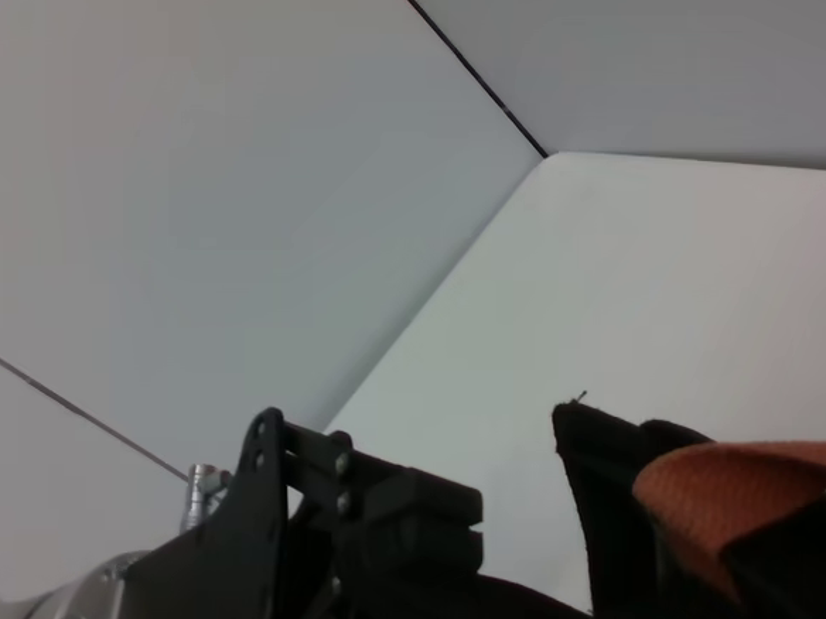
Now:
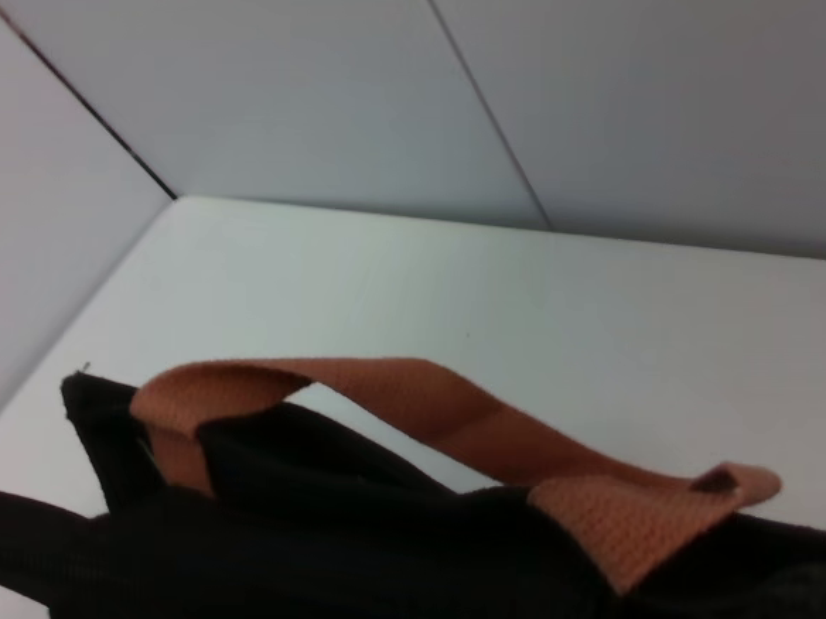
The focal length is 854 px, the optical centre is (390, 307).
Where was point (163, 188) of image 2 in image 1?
[534, 146]
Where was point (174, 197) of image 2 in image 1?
[545, 154]
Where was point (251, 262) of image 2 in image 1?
[636, 226]
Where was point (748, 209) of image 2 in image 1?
out of view
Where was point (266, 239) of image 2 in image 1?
[655, 200]
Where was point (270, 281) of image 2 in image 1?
[662, 249]
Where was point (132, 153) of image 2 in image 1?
[505, 110]
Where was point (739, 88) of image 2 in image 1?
out of view
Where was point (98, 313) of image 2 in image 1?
[466, 277]
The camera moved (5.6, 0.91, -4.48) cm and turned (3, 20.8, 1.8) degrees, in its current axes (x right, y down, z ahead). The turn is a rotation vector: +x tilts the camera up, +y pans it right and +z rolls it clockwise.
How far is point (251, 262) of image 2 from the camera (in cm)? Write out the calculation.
In image 1: (636, 226)
Lens distortion: small
With the camera's turn undone = (636, 226) rotated by (-3, -20.8, -1.8) degrees = (317, 271)
Shift in x = 317 − 251 = 66 px
Pixels from centre = 317 − 390 = -73 px
Depth = (focal length × move right − pixels from centre × move ahead) ÷ shift = (854 × 5.6 − (-73) × (-4.48)) ÷ 66 = (4782.4 − 327.04) ÷ 66 = 4455.36 ÷ 66 = 67.5 cm
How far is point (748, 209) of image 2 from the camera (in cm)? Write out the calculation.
In image 1: out of view, so can't triangulate
Depth by eye ≈ 45.3 cm
